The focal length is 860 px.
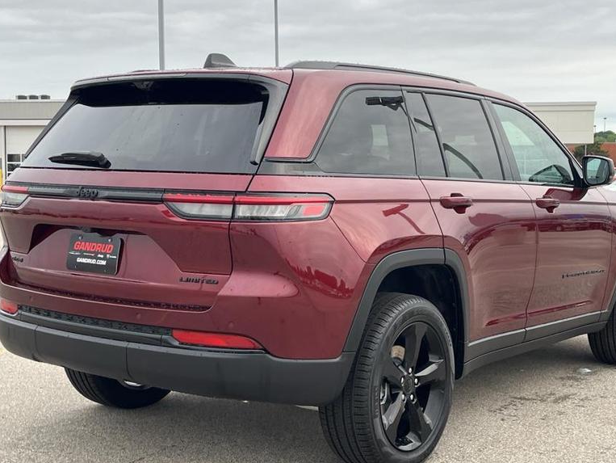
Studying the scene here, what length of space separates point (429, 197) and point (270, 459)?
1455 mm

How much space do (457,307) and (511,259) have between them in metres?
0.54

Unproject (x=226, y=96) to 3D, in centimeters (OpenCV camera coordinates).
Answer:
(-35, -58, 368)

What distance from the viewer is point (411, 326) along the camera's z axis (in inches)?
153

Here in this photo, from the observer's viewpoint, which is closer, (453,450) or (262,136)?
(262,136)

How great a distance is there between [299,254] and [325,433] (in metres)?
0.89

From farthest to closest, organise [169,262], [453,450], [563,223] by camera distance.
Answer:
[563,223] → [453,450] → [169,262]

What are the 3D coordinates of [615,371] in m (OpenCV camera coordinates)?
(2.12, 0.96, 5.89)

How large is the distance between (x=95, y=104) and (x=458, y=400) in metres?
2.69

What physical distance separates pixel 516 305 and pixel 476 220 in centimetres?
68

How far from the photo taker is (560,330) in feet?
17.1

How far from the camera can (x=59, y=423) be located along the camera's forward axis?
4.66 m

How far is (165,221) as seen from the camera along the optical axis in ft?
11.4

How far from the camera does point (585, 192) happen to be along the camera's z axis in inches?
213

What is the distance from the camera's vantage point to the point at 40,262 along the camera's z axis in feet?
12.9

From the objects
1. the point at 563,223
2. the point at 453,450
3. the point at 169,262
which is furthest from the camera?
the point at 563,223

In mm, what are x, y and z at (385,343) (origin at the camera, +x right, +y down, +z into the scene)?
(334, 480, 3687)

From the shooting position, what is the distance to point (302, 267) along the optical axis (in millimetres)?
3370

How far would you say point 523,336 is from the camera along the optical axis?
483 cm

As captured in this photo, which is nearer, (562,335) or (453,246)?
(453,246)

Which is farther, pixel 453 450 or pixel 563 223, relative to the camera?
pixel 563 223

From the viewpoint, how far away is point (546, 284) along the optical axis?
4940mm

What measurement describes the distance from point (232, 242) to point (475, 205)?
1.51 m
